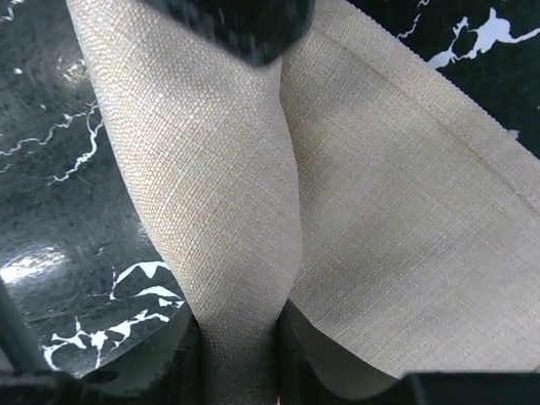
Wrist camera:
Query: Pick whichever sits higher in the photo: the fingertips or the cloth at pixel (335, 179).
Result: the cloth at pixel (335, 179)
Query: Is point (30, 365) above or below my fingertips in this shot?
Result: below
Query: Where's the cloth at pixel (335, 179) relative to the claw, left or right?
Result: right
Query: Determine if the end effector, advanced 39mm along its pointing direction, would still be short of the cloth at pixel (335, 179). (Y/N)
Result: N
